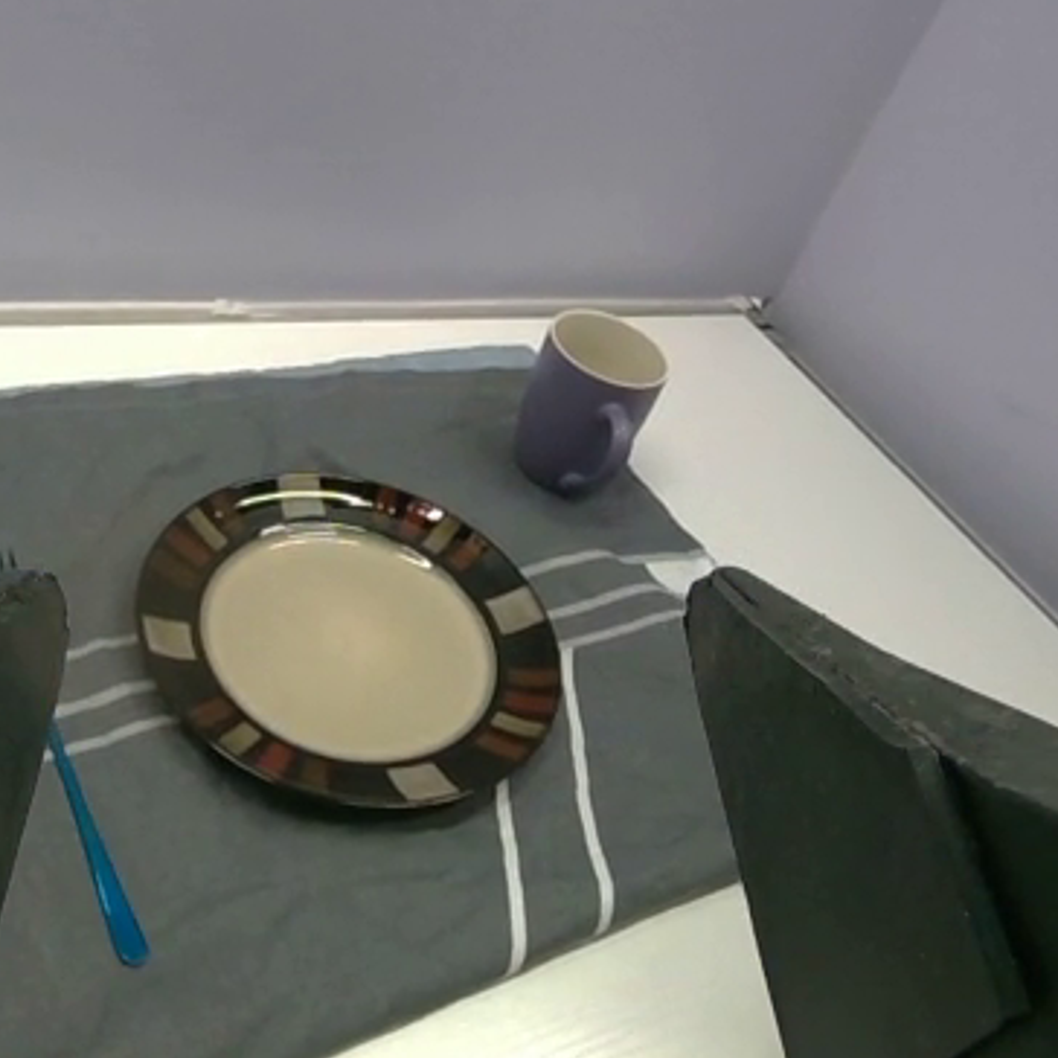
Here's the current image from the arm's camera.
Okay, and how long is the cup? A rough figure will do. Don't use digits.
five inches
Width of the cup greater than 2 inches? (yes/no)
yes
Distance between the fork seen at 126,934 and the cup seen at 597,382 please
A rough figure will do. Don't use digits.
sixteen inches
